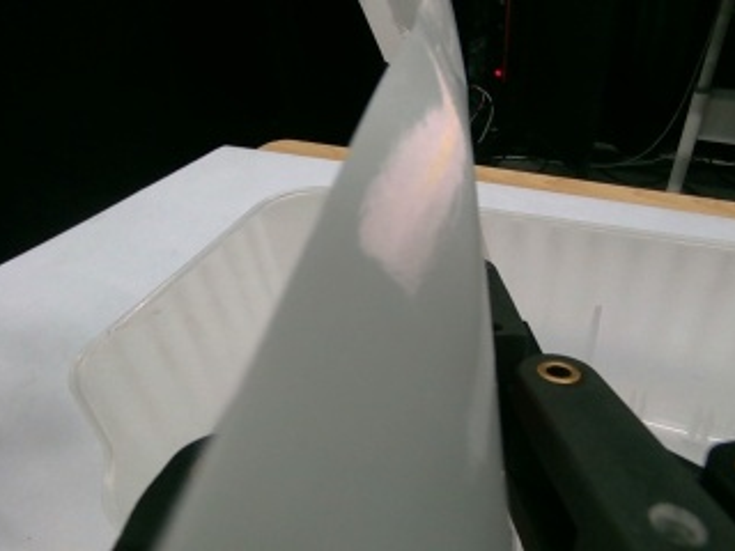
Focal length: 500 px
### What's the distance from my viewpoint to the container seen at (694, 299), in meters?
0.173 m

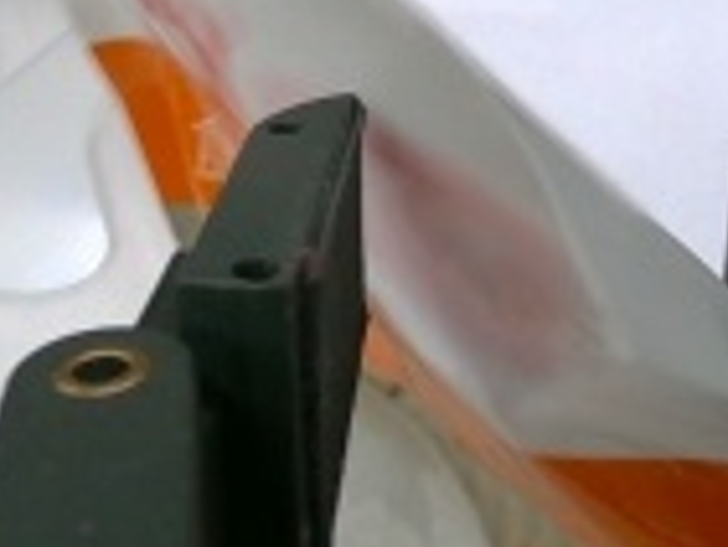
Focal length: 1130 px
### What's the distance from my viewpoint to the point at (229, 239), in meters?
0.080 m

